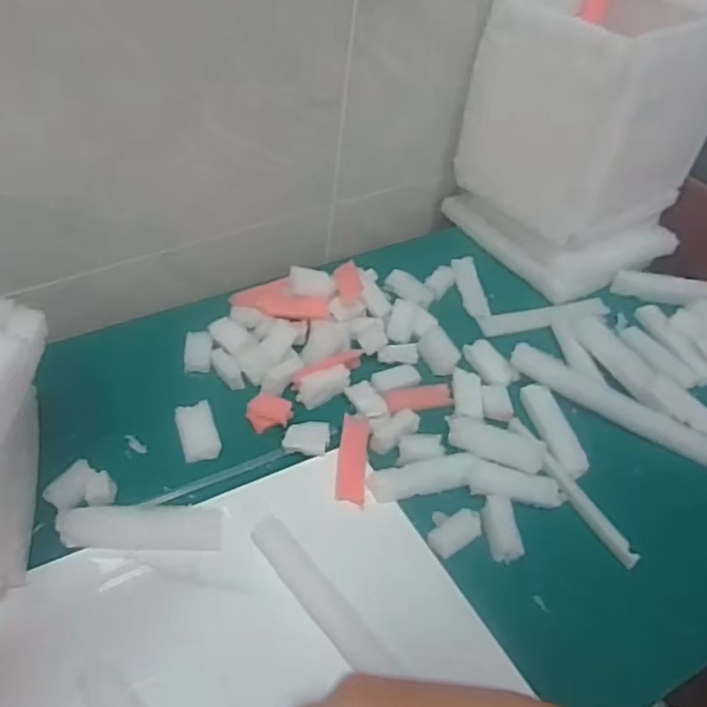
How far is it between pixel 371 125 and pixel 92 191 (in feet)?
1.163

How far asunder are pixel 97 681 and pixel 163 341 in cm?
37.1

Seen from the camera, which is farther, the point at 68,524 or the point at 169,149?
the point at 169,149

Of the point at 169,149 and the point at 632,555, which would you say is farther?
the point at 169,149

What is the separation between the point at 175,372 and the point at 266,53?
353 millimetres

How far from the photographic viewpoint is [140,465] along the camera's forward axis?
61.5 cm

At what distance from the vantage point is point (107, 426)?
2.098 feet

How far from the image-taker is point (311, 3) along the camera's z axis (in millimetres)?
713

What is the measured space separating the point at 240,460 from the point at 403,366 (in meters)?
0.216

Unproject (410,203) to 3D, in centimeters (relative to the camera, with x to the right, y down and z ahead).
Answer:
(7.8, -21.0, 95.7)

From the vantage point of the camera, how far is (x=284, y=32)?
2.354ft

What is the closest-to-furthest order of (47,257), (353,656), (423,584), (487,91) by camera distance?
(353,656), (423,584), (47,257), (487,91)

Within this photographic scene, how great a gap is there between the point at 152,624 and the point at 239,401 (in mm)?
250

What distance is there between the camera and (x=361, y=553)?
1.868 ft

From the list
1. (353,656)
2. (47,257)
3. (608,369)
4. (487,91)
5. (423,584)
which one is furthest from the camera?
(487,91)

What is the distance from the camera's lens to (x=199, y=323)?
2.463 ft

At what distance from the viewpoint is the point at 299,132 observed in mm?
800

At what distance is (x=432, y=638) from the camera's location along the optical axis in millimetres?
518

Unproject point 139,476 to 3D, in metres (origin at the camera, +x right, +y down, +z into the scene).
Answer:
(-0.205, 0.118, 0.607)

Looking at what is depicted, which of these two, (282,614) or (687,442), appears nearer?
(282,614)

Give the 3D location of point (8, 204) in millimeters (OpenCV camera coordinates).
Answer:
(-341, -146, 634)

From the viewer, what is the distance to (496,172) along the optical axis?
889mm

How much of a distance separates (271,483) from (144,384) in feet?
0.609
